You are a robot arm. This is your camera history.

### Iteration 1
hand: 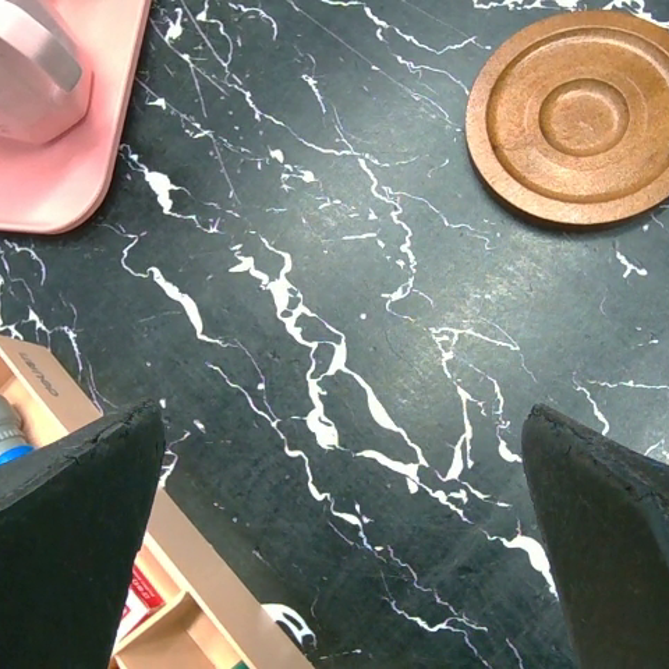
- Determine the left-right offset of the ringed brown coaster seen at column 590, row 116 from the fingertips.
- 0.116 m to the right

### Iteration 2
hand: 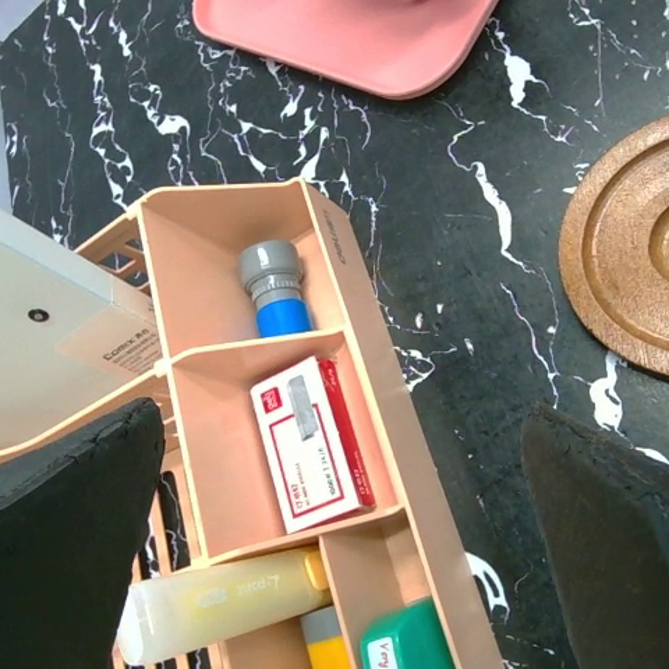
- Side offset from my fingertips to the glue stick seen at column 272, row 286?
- 0.037 m to the left
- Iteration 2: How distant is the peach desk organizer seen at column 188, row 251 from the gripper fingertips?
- about 0.170 m

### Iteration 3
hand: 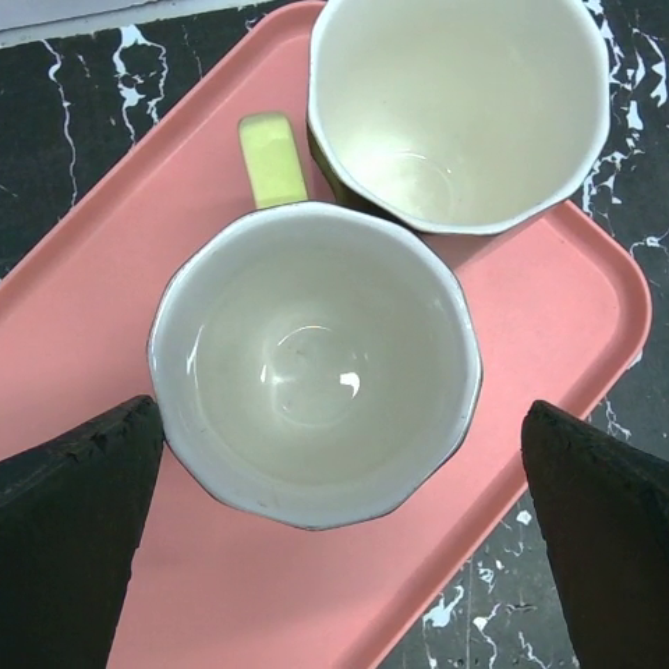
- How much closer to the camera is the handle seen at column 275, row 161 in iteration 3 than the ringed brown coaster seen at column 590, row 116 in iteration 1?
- 0.115 m
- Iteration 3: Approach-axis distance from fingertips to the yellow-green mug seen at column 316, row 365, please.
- about 0.011 m
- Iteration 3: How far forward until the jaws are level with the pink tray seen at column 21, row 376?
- about 0.069 m
